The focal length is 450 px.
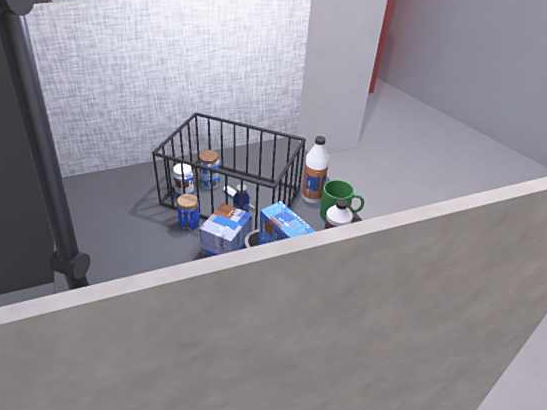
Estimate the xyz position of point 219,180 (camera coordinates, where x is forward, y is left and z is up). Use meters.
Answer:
(1.466, 0.179, 0.081)

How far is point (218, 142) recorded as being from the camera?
162.8 centimetres

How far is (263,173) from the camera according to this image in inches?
60.90

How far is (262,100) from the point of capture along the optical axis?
158.8cm

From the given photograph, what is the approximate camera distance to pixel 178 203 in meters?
1.256

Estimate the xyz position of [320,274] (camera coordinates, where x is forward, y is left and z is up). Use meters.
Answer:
(0.519, -0.053, -0.079)

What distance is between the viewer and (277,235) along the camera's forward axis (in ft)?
3.414

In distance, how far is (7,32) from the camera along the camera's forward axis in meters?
0.671

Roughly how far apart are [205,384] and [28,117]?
0.548 meters

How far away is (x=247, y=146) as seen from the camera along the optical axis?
1.450 meters

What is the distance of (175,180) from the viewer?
137.2 centimetres

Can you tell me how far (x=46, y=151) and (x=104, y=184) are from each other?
26.28 inches

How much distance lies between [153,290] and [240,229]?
30.09 inches

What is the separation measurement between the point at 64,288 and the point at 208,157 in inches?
22.33

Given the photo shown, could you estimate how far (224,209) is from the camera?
1251mm

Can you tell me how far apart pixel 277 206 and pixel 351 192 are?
360 mm

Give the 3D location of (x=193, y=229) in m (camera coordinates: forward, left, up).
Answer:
(1.308, 0.237, -0.073)
